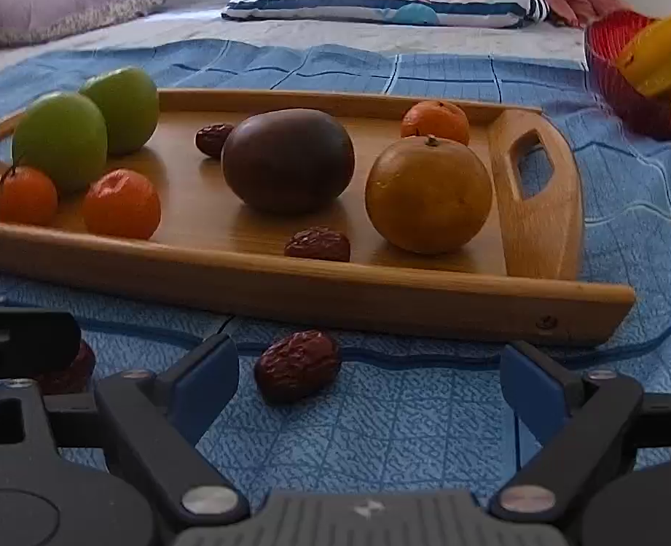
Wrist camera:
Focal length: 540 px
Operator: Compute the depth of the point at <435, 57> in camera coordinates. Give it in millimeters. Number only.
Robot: 586
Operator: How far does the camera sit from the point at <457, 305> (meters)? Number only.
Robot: 0.182
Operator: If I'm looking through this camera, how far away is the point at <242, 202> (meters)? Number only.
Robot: 0.280
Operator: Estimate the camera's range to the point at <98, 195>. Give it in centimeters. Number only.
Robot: 22.4
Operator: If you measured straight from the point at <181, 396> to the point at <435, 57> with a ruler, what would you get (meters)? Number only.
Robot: 0.577
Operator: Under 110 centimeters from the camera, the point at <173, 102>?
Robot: yes
